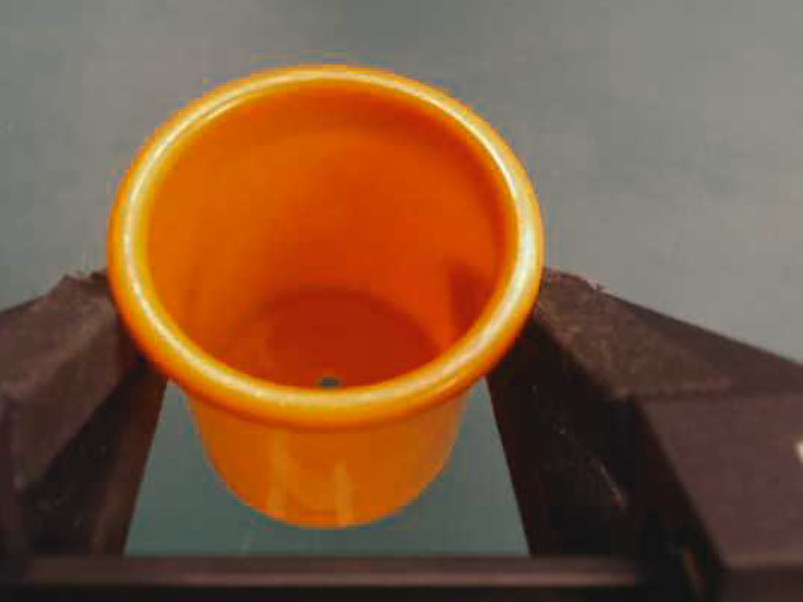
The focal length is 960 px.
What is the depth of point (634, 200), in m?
0.313
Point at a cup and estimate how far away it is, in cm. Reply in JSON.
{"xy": [326, 272], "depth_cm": 16.2}
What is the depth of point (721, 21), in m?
0.352
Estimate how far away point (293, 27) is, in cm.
34.7
